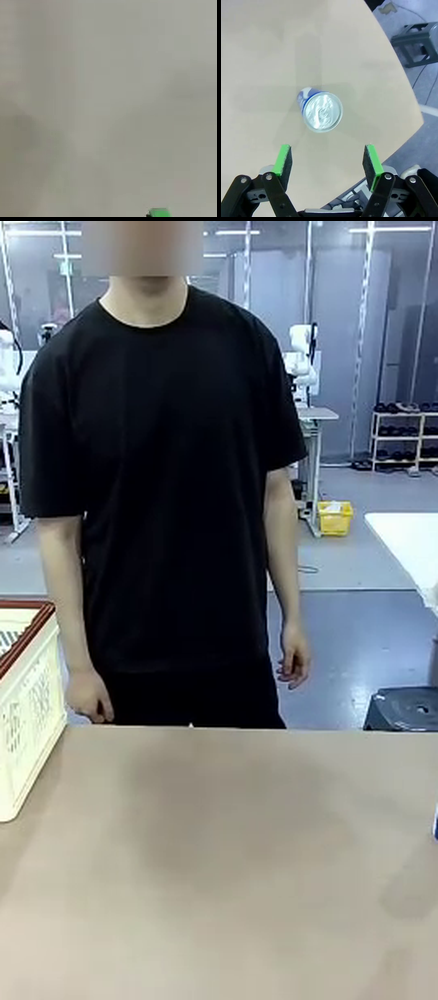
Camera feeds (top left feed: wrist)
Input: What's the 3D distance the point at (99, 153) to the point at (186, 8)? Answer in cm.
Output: 15 cm
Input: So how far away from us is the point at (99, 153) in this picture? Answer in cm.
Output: 33 cm
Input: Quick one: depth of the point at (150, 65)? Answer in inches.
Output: 12 in
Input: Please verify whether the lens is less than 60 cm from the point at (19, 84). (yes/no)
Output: yes
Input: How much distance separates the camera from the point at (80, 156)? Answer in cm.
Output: 33 cm
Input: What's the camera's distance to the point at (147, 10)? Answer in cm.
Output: 30 cm
